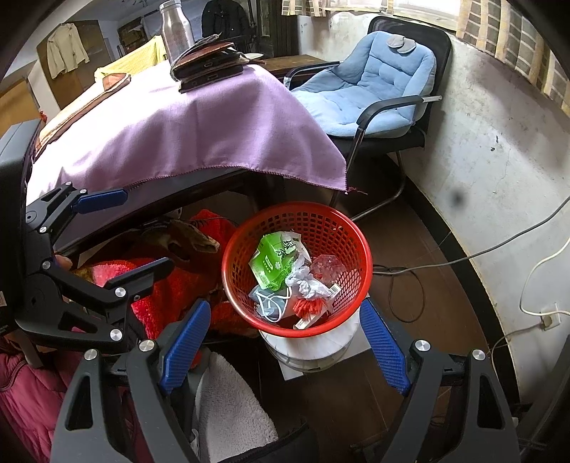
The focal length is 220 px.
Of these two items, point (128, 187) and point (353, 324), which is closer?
point (128, 187)

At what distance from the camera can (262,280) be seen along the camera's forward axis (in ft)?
1.139

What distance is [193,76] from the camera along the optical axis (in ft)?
0.576

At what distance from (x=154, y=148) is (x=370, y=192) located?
1075 millimetres

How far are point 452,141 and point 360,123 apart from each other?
18.36 inches

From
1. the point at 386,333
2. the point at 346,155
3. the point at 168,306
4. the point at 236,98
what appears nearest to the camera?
the point at 386,333

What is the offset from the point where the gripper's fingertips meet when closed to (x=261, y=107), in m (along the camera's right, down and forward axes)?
(-0.029, -0.186, 0.080)

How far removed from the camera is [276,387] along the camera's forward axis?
2.109 ft

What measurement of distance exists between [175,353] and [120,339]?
0.146 feet

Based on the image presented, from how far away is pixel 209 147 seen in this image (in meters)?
0.231

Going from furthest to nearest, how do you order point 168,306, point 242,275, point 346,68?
point 346,68, point 242,275, point 168,306

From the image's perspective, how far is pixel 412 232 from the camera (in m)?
0.948

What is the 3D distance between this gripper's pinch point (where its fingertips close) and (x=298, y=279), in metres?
0.182

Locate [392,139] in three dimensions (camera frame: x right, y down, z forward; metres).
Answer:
(0.371, -0.359, 0.645)

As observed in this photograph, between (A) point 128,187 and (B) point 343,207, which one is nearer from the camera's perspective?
(A) point 128,187

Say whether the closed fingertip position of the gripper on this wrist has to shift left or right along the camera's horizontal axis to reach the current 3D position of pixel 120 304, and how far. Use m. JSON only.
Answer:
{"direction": "left", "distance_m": 0.098}

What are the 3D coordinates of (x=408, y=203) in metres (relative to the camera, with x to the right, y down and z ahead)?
(0.653, -0.207, 1.034)

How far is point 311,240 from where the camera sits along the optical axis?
403 millimetres

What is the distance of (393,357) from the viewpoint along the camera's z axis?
71mm

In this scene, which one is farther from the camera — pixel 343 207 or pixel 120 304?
pixel 343 207

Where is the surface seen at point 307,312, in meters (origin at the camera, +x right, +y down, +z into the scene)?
(0.033, 0.114, 0.344)

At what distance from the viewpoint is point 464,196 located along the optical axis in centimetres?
65.1

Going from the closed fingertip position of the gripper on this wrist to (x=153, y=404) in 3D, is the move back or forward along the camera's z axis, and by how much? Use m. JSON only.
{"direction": "back", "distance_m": 0.086}

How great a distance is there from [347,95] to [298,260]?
84.5 centimetres

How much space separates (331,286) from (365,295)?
11.3 cm

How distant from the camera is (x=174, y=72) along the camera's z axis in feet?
0.533

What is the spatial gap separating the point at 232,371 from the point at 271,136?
32.4 centimetres
